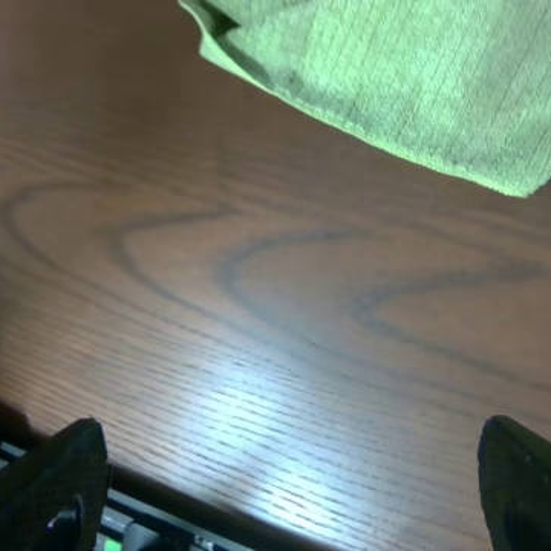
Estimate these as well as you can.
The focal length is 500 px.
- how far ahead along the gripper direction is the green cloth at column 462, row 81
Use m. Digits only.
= 0.249
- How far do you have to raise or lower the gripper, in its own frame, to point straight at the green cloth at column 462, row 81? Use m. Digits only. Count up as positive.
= 0.052
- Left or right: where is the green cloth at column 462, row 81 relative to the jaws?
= right
